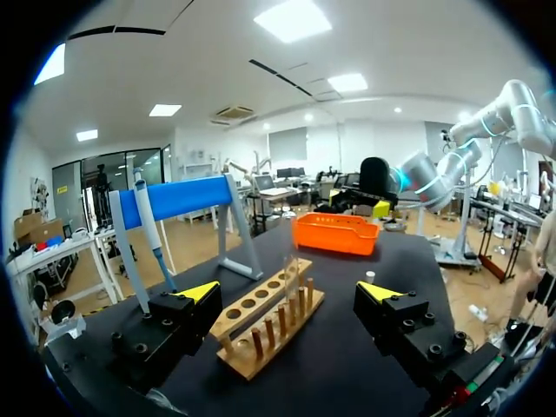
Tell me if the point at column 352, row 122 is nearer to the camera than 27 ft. Yes
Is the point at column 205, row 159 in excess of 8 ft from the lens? Yes
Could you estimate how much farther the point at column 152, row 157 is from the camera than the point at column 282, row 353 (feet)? 13.6 ft
